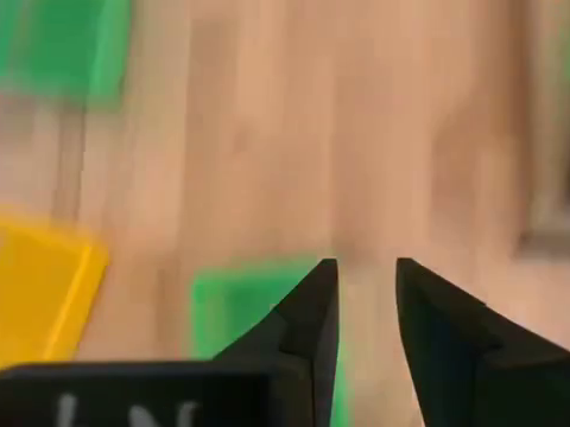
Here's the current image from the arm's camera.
[request] Please say if the green basket at (x=236, y=294) is on the left or right of the tool. Answer in a sentence.
[reply] To center on the green basket at (x=236, y=294), the arm must translate left.
[request] What's the forward offset of the green basket at (x=236, y=294) from the fingertips along the tool axis? Answer in a sentence.
[reply] The fingertips would draw level with the green basket at (x=236, y=294) after a forward move of 214 mm.
[request] What's the lateral misalignment of the yellow basket at (x=31, y=266) relative to the jaws? Answer in a sentence.
[reply] The lateral move that lines the hand up with the yellow basket at (x=31, y=266) is 283 mm to the left.
